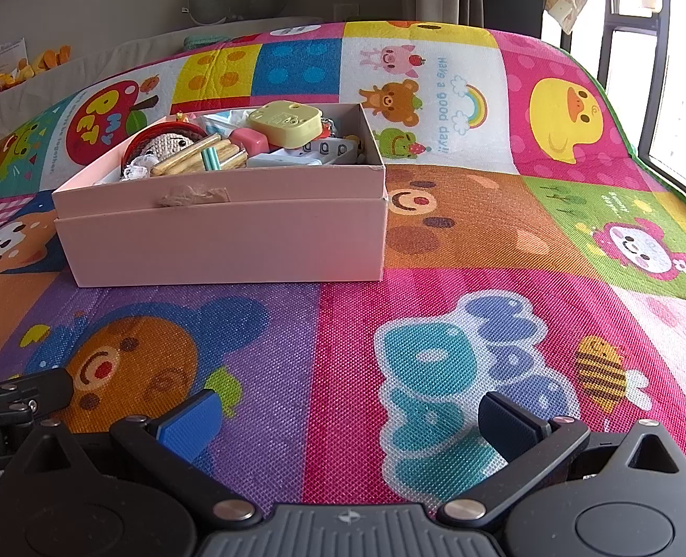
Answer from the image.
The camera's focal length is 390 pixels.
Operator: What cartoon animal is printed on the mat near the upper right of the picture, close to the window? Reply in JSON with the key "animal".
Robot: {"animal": "duck"}
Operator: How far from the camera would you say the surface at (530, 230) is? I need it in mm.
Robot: 282
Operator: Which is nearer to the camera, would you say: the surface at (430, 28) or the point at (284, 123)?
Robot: point at (284, 123)
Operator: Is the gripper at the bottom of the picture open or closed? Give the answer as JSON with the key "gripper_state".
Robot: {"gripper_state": "open"}
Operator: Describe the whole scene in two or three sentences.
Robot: A pink box filled with assorted small items sits on a colorful cloth or mat printed with cartoon animals. A dark gripper with two fingers reaches in from the bottom of the picture. Bright windows are visible at the upper right.
